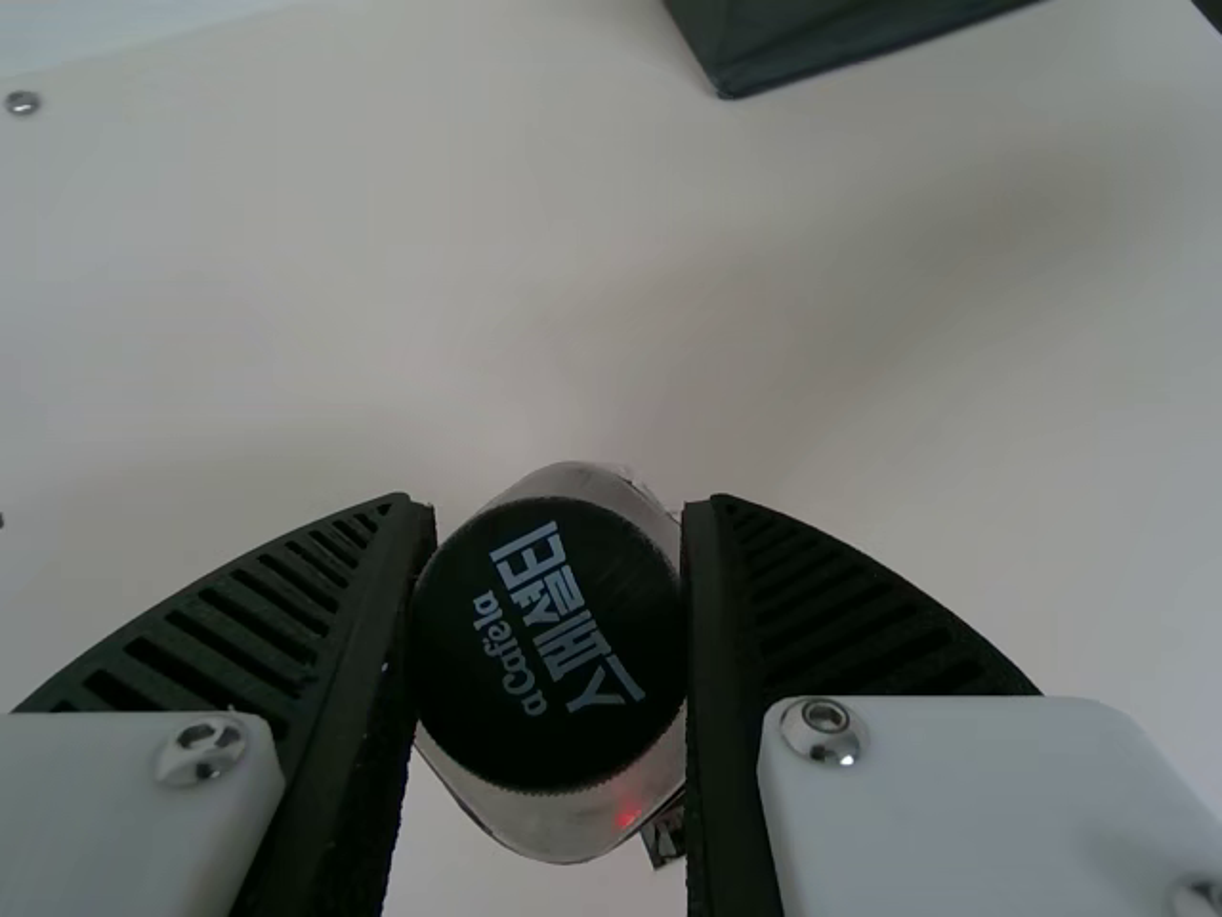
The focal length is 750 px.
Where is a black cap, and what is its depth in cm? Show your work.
Location: (548, 635)
Edges: (547, 497), (547, 791)
Apparent span = 791 - 497 = 294 px
Actual span: about 3.9 cm
Distance from the camera = focal length * actual span / apparent span = 750 * 3.9 / 294 = 9.9 cm
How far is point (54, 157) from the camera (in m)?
0.343
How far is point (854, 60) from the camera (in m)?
0.383
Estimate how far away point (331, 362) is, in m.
0.317
